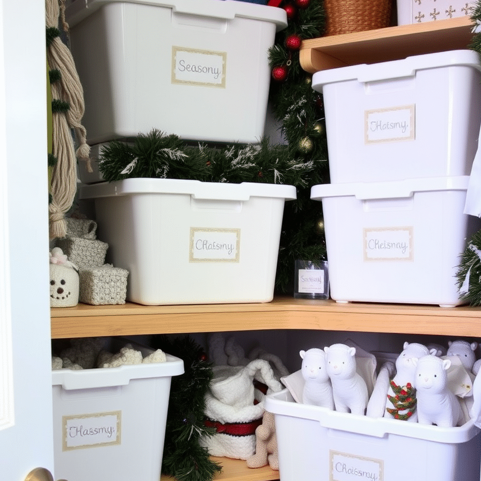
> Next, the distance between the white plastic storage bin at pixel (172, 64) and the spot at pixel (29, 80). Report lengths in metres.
Estimated: 0.73 m.
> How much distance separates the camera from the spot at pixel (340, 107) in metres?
That's 2.23 m.
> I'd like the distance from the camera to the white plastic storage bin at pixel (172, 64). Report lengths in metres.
Roughly 2.23 m from the viewpoint.
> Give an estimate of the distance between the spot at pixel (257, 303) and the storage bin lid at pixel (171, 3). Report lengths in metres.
Around 0.59 m.
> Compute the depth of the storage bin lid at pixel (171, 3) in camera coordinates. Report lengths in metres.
2.19 m or so.
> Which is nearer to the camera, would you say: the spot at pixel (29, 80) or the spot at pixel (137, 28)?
Going with the spot at pixel (29, 80).
